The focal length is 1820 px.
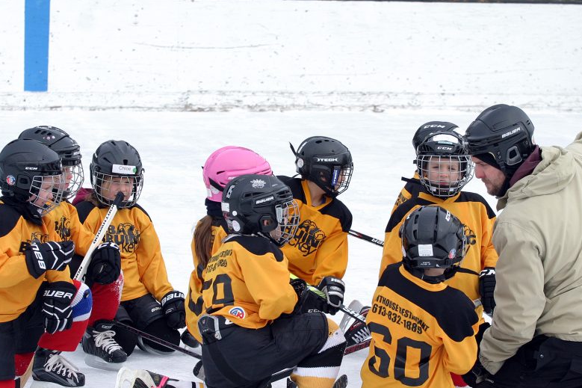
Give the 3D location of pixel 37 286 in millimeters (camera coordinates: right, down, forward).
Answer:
(-969, 355, 6989)

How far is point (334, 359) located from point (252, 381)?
1.33 feet

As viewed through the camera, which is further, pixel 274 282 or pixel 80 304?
pixel 80 304

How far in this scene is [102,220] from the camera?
27.2 feet

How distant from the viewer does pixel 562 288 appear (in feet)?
20.1

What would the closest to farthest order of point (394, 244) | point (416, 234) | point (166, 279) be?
point (416, 234)
point (394, 244)
point (166, 279)

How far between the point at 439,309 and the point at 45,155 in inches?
74.6

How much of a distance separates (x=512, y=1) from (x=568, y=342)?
663 inches

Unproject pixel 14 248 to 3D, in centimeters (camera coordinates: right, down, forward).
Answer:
(-101, 20, 669)

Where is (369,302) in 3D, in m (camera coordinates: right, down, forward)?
(0.40, 0.56, 9.40)

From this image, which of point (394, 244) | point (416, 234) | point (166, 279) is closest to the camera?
point (416, 234)

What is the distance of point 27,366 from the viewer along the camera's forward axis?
7.09 meters

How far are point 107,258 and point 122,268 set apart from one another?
82cm

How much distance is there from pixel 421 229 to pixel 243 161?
6.33 feet

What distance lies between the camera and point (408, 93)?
877 inches

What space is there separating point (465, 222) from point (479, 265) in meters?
0.18

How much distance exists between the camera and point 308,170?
795 cm

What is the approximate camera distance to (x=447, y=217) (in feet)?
18.7

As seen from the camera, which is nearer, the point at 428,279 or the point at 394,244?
the point at 428,279

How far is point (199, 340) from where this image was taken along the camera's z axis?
694 centimetres

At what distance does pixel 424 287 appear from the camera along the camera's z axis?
575 cm

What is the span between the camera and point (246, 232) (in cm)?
613

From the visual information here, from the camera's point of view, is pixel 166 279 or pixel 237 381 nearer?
pixel 237 381
